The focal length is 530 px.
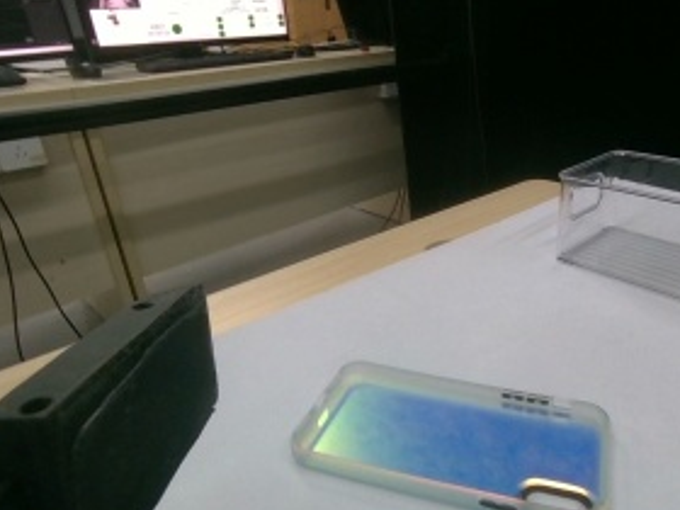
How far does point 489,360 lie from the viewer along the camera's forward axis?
30.9cm

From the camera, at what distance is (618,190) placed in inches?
13.93

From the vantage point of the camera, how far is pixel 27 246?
1300 mm

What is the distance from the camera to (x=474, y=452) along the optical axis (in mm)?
243

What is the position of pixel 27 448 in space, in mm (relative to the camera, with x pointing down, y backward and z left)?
(20, -59, 32)

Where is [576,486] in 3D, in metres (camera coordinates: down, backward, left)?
(0.103, -0.218, -0.105)

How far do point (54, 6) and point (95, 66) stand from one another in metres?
0.186

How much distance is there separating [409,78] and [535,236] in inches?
38.29

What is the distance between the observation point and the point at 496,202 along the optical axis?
615 mm

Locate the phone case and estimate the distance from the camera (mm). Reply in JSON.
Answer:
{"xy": [457, 443], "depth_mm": 251}

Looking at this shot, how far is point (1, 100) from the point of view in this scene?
1.053 meters

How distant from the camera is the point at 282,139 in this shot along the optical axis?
163.3 cm

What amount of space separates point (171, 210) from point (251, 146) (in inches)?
11.35

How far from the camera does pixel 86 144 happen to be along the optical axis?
1.322 metres

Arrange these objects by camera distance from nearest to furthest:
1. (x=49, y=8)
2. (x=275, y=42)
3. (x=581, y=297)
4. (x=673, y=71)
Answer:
1. (x=581, y=297)
2. (x=673, y=71)
3. (x=49, y=8)
4. (x=275, y=42)

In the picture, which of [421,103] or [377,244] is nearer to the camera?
[377,244]

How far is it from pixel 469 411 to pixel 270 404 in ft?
0.359

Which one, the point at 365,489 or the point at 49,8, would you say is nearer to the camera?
the point at 365,489
